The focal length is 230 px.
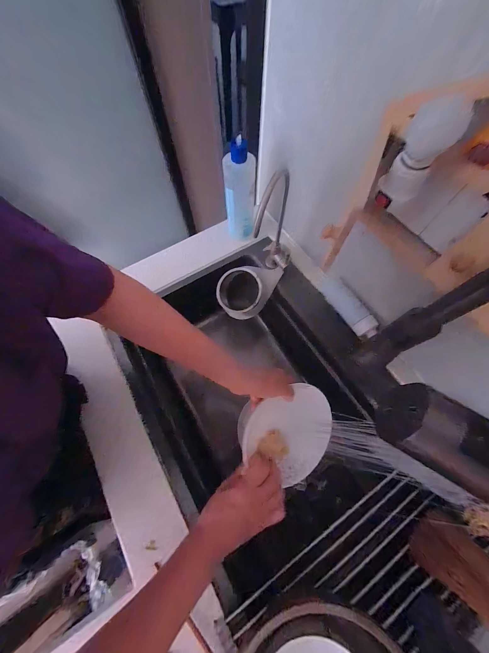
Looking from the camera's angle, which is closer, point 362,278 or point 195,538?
point 195,538

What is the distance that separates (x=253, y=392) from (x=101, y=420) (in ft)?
1.311

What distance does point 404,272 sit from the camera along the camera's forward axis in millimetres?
372

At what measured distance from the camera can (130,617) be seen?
24.2 centimetres

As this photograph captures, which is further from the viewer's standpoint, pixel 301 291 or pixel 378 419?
pixel 301 291

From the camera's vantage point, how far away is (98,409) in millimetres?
531

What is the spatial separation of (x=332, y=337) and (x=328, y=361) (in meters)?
0.052

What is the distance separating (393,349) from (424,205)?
0.811ft

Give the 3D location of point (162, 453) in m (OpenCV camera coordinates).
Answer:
(-0.149, 0.231, 0.418)

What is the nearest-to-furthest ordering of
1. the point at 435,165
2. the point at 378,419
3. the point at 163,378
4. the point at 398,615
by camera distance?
1. the point at 435,165
2. the point at 398,615
3. the point at 378,419
4. the point at 163,378

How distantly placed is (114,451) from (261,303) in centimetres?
46.8

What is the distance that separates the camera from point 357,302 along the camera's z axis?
0.478 metres

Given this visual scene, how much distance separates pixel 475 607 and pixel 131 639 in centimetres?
39.1

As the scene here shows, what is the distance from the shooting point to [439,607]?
12.16 inches

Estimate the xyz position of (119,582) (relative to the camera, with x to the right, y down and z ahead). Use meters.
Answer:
(-0.214, 0.436, 0.393)

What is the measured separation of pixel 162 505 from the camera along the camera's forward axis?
448 mm

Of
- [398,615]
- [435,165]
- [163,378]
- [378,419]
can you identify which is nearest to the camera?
[435,165]

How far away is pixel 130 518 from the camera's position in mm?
430

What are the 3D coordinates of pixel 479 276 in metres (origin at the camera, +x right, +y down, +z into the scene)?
(0.223, -0.047, 0.219)

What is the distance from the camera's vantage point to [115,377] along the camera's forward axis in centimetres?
55.5

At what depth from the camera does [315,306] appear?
1.748ft

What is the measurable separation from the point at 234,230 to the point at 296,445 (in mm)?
489

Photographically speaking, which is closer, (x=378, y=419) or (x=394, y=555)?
(x=394, y=555)
